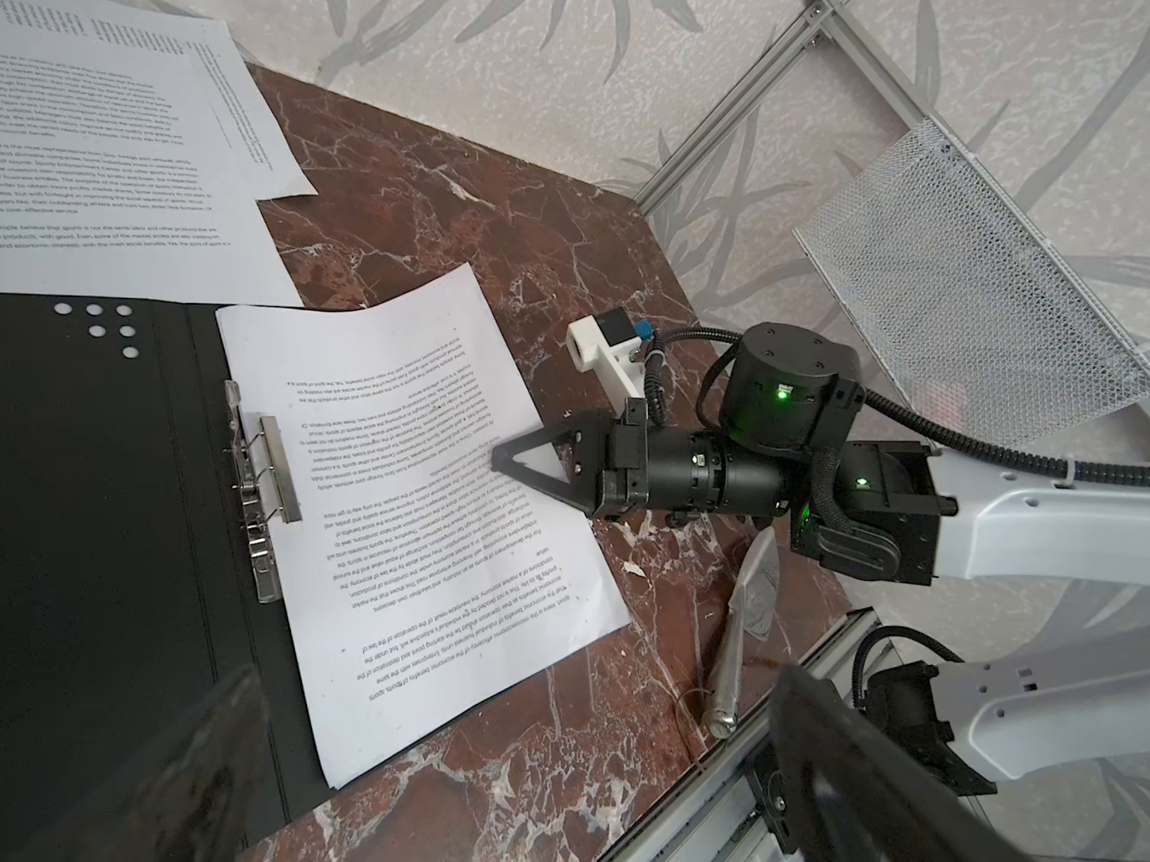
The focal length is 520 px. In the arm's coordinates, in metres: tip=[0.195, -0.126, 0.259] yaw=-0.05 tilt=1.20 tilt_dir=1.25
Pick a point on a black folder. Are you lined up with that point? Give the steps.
Black folder: at (23, 605)
Going straight down, the gripper lands at: (232, 780)
Error right in the image: about -0.110 m
Error up in the image: about 0.062 m
Image right, in the arm's axes = (cos(yaw), sin(yaw)) = (cos(-0.05), sin(-0.05)) = (0.999, -0.050)
Image up, in the arm's axes = (-sin(yaw), cos(yaw)) = (0.050, 0.999)
Move = error right * image right + error up * image up = -0.110 * (0.999, -0.050) + 0.062 * (0.050, 0.999) = (-0.107, 0.067) m
Target = tip + move = (0.195, -0.126) + (-0.107, 0.067) = (0.088, -0.059) m
Length of the move = sqrt((-0.107)^2 + 0.067^2) = 0.126 m
Lined up (within 0.02 m)? 0.126 >= 0.02, so no
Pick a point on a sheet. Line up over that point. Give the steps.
Sheet: at (445, 580)
Going straight down, the gripper lands at: (232, 780)
Error right in the image: about 0.109 m
Error up in the image: about 0.114 m
Image right, in the arm's axes = (cos(yaw), sin(yaw)) = (cos(-0.05), sin(-0.05)) = (0.999, -0.050)
Image up, in the arm's axes = (-sin(yaw), cos(yaw)) = (0.050, 0.999)
Move = error right * image right + error up * image up = 0.109 * (0.999, -0.050) + 0.114 * (0.050, 0.999) = (0.115, 0.108) m
Target = tip + move = (0.195, -0.126) + (0.115, 0.108) = (0.310, -0.018) m
Length of the move = sqrt(0.115^2 + 0.108^2) = 0.158 m
Lined up before the move (within 0.02 m)? 0.158 >= 0.02, so no
